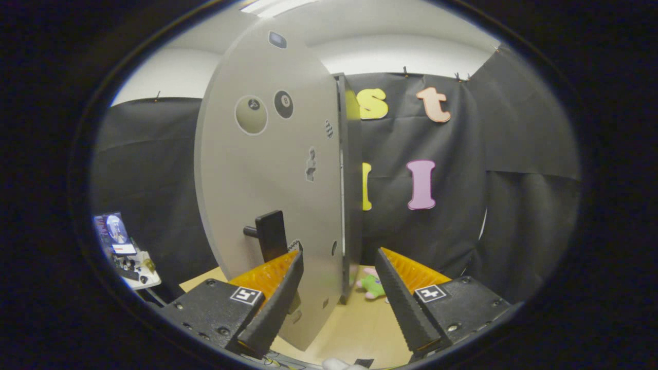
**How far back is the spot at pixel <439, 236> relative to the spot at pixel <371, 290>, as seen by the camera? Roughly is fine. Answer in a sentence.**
The front-to-back separation from the spot at pixel <371, 290> back to the spot at pixel <439, 236> is 28 centimetres.

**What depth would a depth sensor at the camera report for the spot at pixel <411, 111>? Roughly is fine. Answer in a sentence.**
The z-distance from the camera to the spot at pixel <411, 111> is 77 centimetres.

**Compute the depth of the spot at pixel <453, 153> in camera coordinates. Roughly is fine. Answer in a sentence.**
The z-distance from the camera to the spot at pixel <453, 153> is 74 centimetres.

